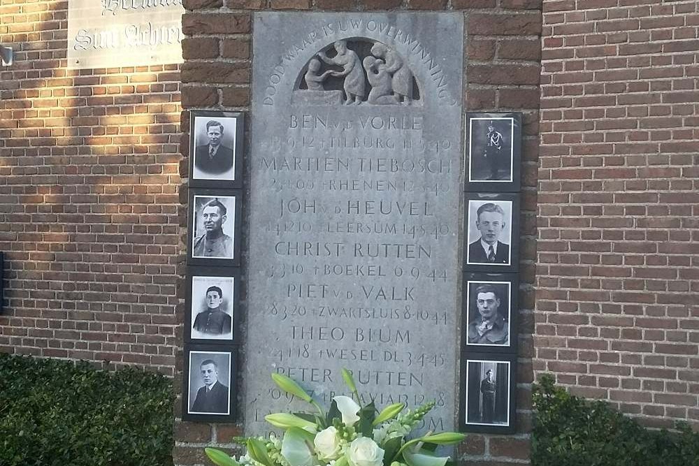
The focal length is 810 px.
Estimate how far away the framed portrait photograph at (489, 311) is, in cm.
322.3
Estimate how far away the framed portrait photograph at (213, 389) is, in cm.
332.6
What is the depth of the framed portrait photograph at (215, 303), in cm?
332.6
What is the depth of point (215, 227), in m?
3.326
